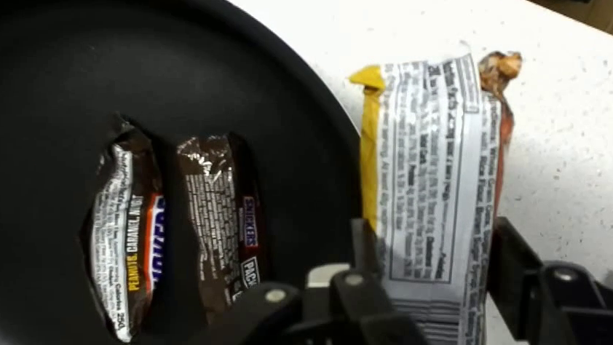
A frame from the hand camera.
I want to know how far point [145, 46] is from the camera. About 11.0 in.
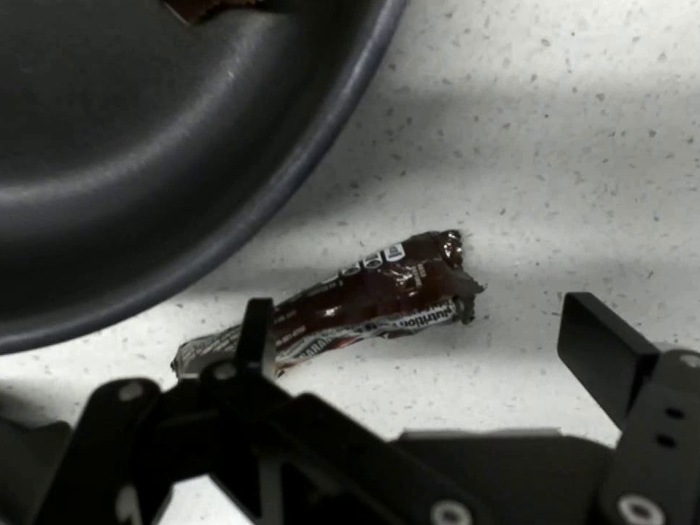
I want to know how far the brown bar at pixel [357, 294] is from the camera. About 7.5 in.
